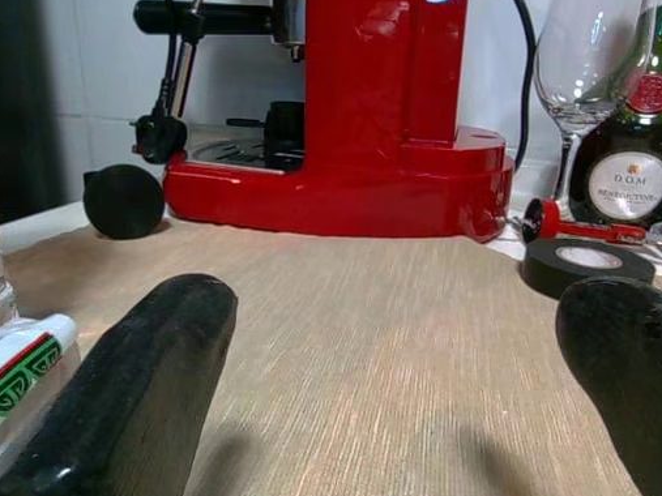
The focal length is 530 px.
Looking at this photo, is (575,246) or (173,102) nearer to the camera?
(575,246)

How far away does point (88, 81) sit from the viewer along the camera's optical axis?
2.082 feet

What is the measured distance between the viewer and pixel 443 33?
1.110 ft

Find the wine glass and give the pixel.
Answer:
(592,42)

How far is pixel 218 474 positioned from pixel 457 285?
6.70 inches

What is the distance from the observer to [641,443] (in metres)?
0.078

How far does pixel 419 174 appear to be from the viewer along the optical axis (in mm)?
339

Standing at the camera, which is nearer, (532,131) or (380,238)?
(380,238)

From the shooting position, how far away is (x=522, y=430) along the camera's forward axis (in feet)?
0.550

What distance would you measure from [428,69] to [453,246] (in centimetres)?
11.7

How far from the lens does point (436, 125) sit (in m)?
0.353

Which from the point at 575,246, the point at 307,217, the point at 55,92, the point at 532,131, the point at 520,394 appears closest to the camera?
the point at 520,394

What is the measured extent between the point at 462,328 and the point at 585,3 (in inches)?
10.41

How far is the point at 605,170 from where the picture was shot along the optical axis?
0.388 meters

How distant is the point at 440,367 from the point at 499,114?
1.156 feet

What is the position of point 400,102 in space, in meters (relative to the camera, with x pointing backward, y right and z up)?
(-0.334, 0.044, 0.093)

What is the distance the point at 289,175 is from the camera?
1.195 feet

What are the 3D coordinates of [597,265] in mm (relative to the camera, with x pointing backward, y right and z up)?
(-280, 146, -10)
